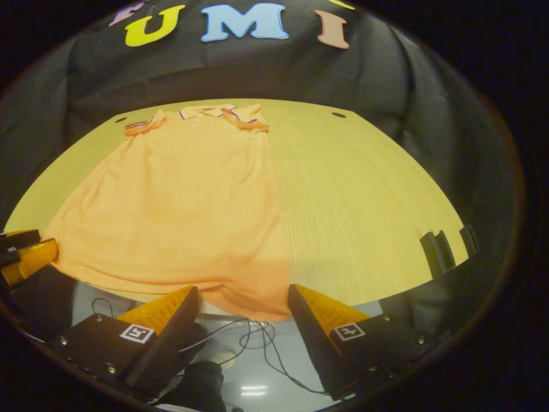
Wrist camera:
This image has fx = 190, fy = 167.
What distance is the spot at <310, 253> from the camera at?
18.3 centimetres
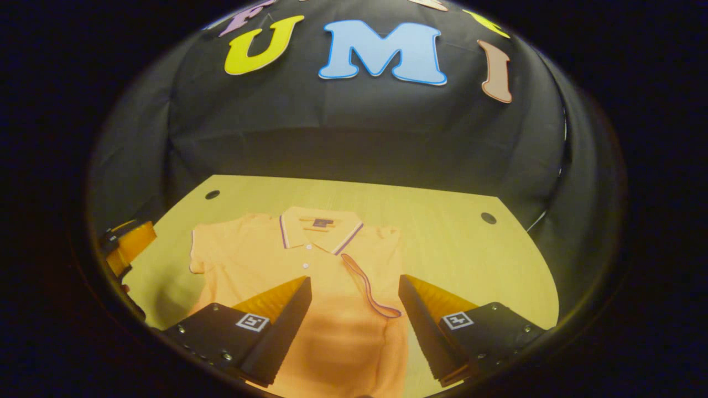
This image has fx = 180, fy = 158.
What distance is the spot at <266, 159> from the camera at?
49.3 centimetres
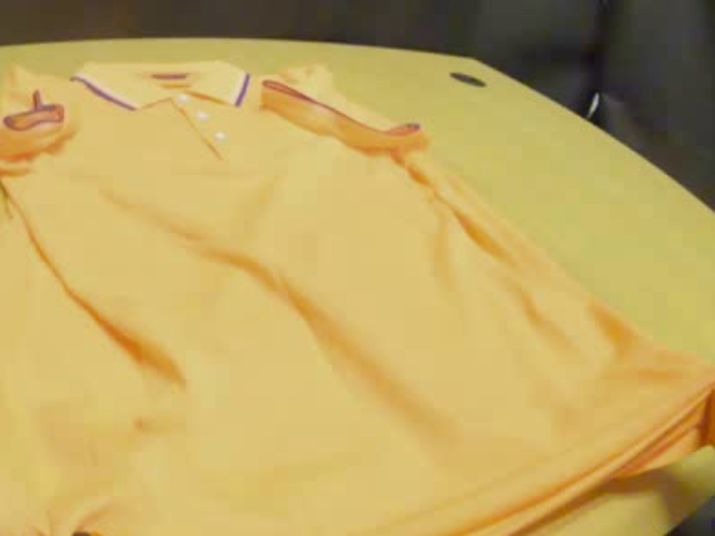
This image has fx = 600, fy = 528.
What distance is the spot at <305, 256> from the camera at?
33.7 centimetres
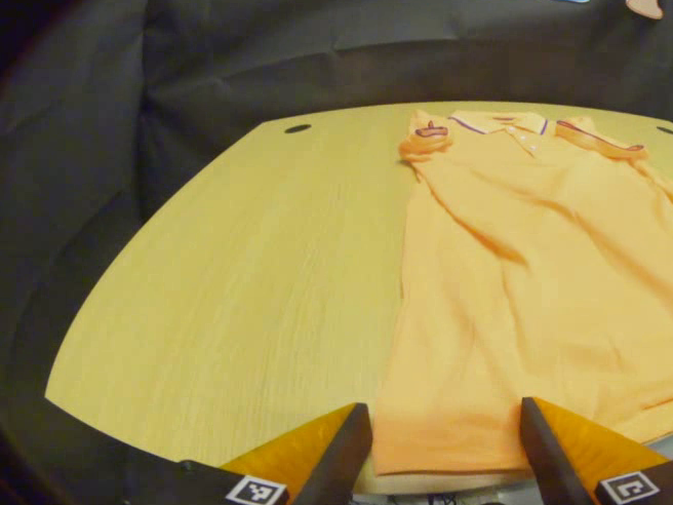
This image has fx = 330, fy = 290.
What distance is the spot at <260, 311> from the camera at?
24.2 centimetres
